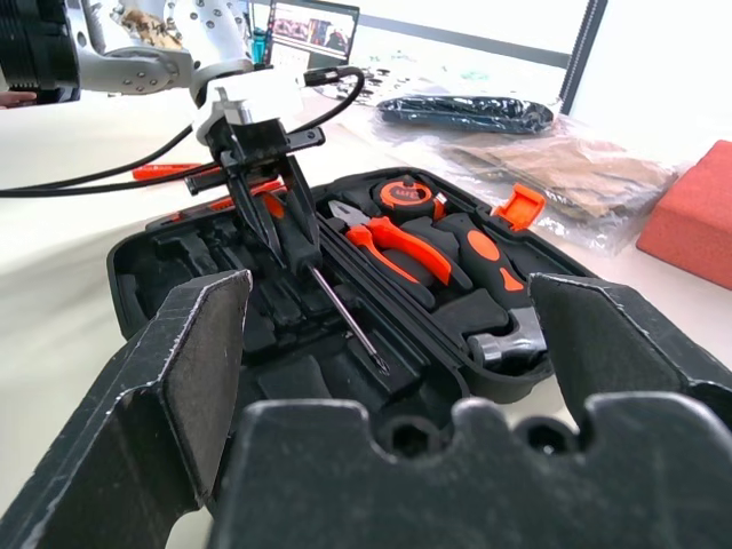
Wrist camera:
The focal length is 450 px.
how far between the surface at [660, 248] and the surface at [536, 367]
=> 0.234 metres.
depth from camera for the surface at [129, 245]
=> 0.307 metres.
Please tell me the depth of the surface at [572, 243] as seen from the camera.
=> 0.415 metres.
